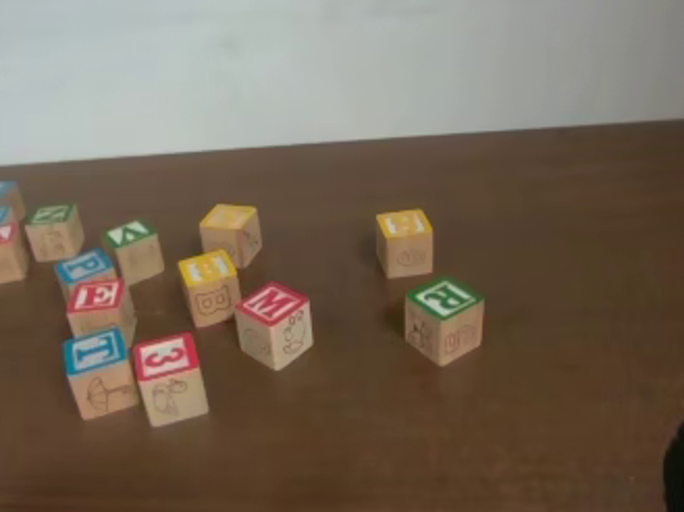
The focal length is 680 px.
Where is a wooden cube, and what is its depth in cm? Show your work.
Pixel: (104, 388)
Opposite edges: (91, 336), (110, 411)
Apparent size = √((110 - 91)² + (411 - 336)²) = 77 px
Real size ≈ 3.9 cm
Distance = focal length · real size / apparent size = 680 · 3.9 / 77 = 34.4 cm
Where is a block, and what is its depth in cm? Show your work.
Pixel: (445, 304)
Opposite edges: (440, 365), (447, 280)
Apparent size = √((447 - 440)² + (365 - 280)²) = 85 px
Real size ≈ 4.5 cm
Distance = focal length · real size / apparent size = 680 · 4.5 / 85 = 36.0 cm
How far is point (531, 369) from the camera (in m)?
0.345
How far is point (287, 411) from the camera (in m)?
0.337
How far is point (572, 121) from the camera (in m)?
0.608
